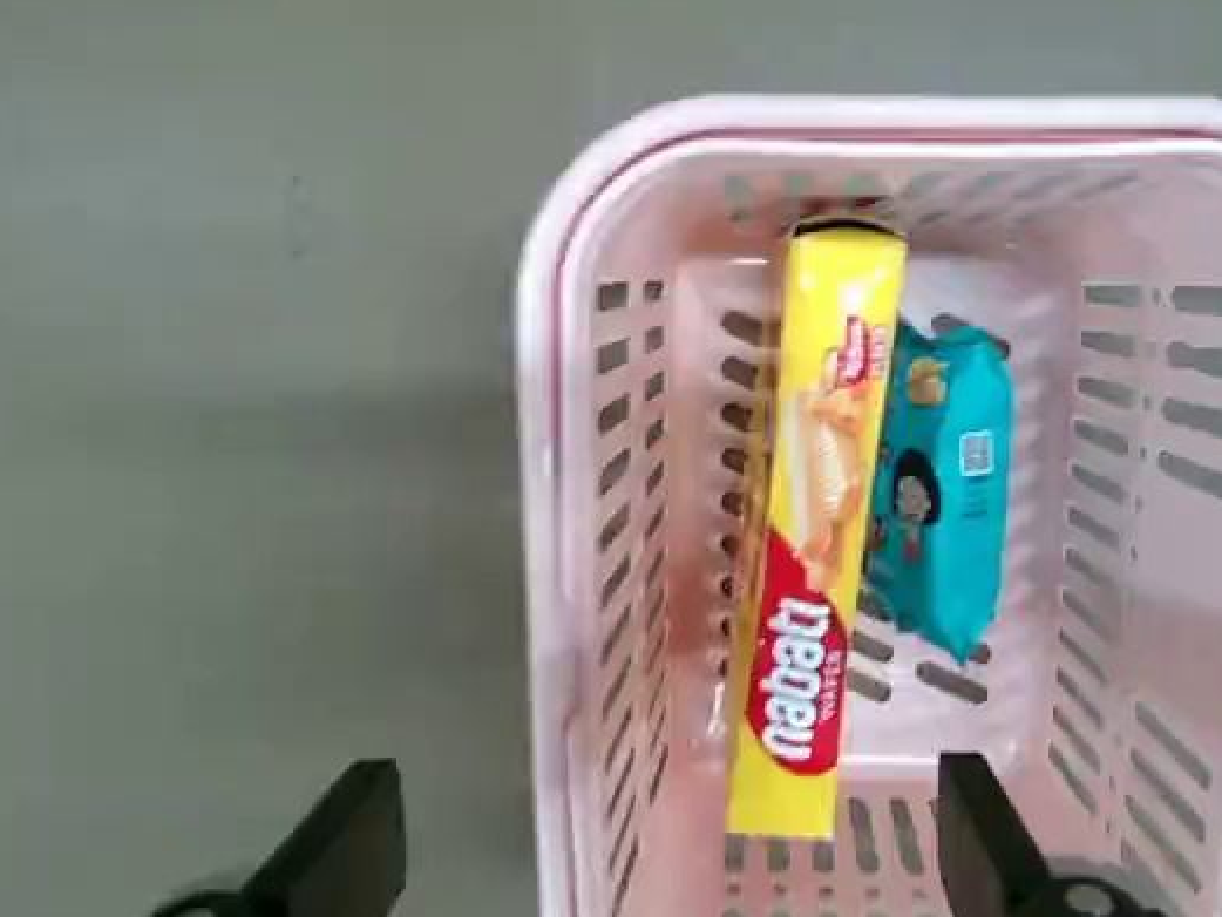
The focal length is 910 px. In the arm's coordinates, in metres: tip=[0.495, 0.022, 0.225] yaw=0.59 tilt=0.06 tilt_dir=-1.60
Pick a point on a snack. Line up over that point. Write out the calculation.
Snack: pixel (800, 585)
Where the gripper would land: (726, 489)
Gap right in the image ≈ 0.026 m
Gap up in the image ≈ -0.009 m
Image right, in the arm's axes = (cos(yaw), sin(yaw)) = (cos(0.59), sin(0.59)) = (0.831, 0.556)
Image up, in the arm's axes = (-sin(yaw), cos(yaw)) = (-0.556, 0.831)
Move = gap right × image right + gap up × image up = 0.026 × (0.831, 0.556) + (-0.009) × (-0.556, 0.831) = (0.027, 0.007) m
Goal = tip + move = (0.495, 0.022) + (0.027, 0.007) = (0.522, 0.029) m
Length of the move = √(0.027² + 0.007²) = 0.028 m
Already lined up (within 0.02 m)? 0.028 ≥ 0.02, so no
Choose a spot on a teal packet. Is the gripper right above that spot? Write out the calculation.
Teal packet: pixel (937, 542)
Where the gripper would land: (726, 489)
Gap right in the image ≈ 0.076 m
Gap up in the image ≈ -0.009 m
Image right, in the arm's axes = (cos(yaw), sin(yaw)) = (cos(0.59), sin(0.59)) = (0.831, 0.556)
Image up, in the arm's axes = (-sin(yaw), cos(yaw)) = (-0.556, 0.831)
Move = gap right × image right + gap up × image up = 0.076 × (0.831, 0.556) + (-0.009) × (-0.556, 0.831) = (0.068, 0.035) m
Goal = tip + move = (0.495, 0.022) + (0.068, 0.035) = (0.563, 0.057) m
Length of the move = √(0.068² + 0.035²) = 0.076 m
Lined up (within 0.02 m)? 0.076 ≥ 0.02, so no
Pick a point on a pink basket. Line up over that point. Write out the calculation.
Pink basket: pixel (1171, 256)
Where the gripper would land: (726, 489)
Gap right in the image ≈ 0.135 m
Gap up in the image ≈ 0.089 m
Image right, in the arm's axes = (cos(yaw), sin(yaw)) = (cos(0.59), sin(0.59)) = (0.831, 0.556)
Image up, in the arm's axes = (-sin(yaw), cos(yaw)) = (-0.556, 0.831)
Move = gap right × image right + gap up × image up = 0.135 × (0.831, 0.556) + 0.089 × (-0.556, 0.831) = (0.063, 0.149) m
Goal = tip + move = (0.495, 0.022) + (0.063, 0.149) = (0.558, 0.171) m
Length of the move = √(0.063² + 0.149²) = 0.162 m
Already lined up (within 0.02 m)? 0.162 ≥ 0.02, so no
